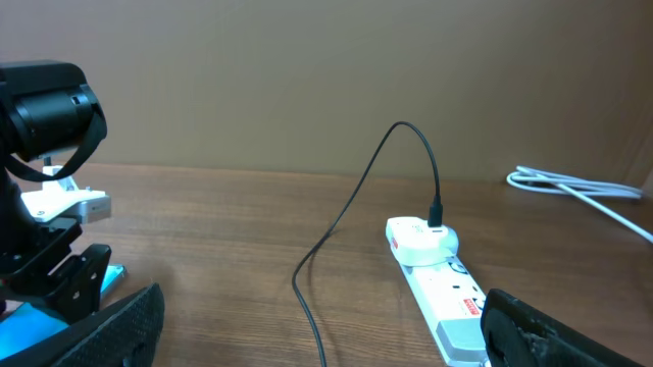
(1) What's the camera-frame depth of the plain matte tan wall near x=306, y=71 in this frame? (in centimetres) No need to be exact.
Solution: 58 centimetres
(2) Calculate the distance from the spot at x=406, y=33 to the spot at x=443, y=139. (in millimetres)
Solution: 199 millimetres
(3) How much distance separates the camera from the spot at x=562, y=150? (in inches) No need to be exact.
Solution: 24 inches
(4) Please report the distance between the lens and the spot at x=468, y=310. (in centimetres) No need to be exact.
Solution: 31 centimetres
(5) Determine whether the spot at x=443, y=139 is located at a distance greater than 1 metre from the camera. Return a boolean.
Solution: false
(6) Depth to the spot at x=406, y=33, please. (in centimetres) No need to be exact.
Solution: 54 centimetres
